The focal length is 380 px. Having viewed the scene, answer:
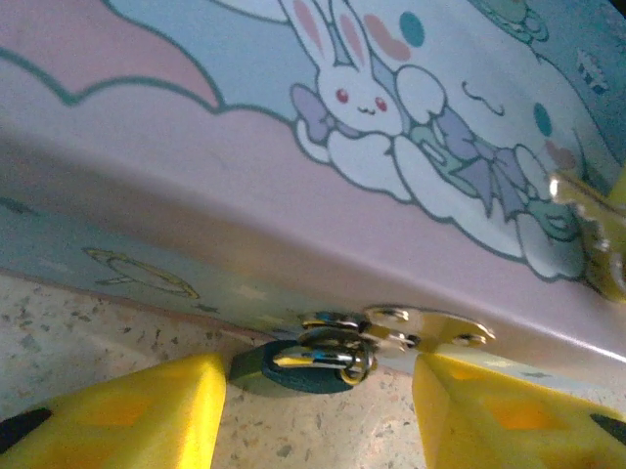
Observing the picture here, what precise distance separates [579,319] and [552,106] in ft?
0.157

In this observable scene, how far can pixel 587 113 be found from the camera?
8.9 centimetres

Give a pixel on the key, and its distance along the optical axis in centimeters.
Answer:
(587,209), 6.4 centimeters

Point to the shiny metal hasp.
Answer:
(411,327)

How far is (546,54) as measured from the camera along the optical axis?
0.089 meters

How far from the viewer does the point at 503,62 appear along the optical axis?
7.8cm

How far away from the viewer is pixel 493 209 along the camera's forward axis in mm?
62

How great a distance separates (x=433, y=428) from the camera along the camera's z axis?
80 mm

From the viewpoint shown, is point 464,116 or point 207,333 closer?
point 464,116

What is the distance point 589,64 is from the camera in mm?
98

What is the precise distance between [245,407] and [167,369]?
0.104ft

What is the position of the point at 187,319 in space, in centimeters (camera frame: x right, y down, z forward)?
(-3.3, 2.2, 9.9)

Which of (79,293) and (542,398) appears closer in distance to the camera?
(542,398)

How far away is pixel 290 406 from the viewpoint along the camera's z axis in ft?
0.355

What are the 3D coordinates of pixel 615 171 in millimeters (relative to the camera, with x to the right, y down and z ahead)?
(69, -14, 86)

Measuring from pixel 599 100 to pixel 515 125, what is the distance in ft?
0.134

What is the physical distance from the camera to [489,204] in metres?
0.062

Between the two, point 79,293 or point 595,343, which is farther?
point 79,293

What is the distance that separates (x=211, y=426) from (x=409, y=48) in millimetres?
87

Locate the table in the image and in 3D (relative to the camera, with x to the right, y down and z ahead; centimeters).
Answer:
[59, 323], at (-6.0, 2.1, 8.9)

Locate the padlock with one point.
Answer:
[294, 370]
